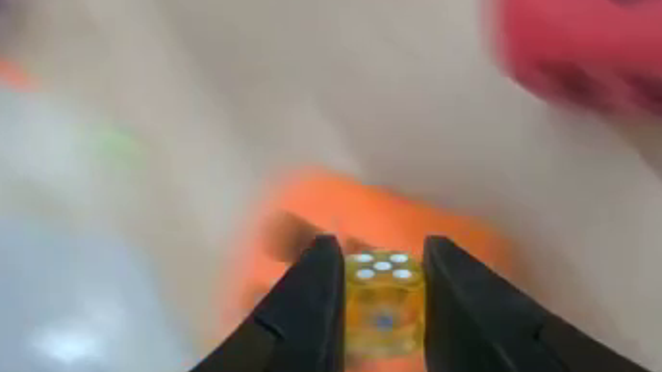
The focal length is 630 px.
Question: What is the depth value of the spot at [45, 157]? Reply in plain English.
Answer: The spot at [45, 157] sits about 0.433 meters away.

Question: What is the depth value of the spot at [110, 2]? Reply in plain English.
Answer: The spot at [110, 2] sits about 0.422 meters away.

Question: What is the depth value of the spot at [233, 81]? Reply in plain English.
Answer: The spot at [233, 81] sits about 0.352 meters away.

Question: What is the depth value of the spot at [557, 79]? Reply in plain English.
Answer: The spot at [557, 79] sits about 0.205 meters away.

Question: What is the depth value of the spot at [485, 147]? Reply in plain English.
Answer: The spot at [485, 147] sits about 0.271 meters away.

